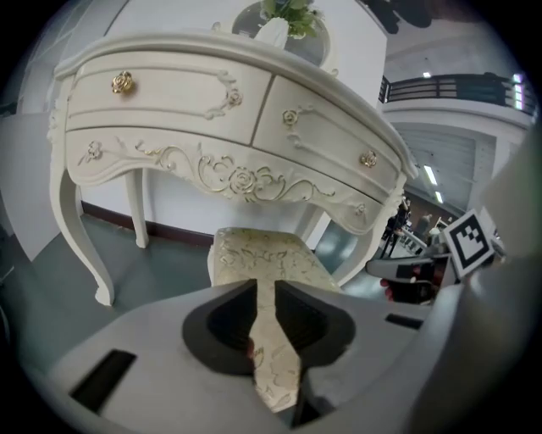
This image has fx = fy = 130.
I'd like the distance from the camera to the point at (178, 166). Use cm. Just the number. -> 15.2
How far is it from the point at (226, 170) over to the point at (247, 144)? Use cm. Just the number. -> 4.9
Locate the cushion and estimate the distance from the camera (cm). -> (262, 249), 26.6 centimetres
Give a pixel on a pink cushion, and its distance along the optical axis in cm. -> Not in the image
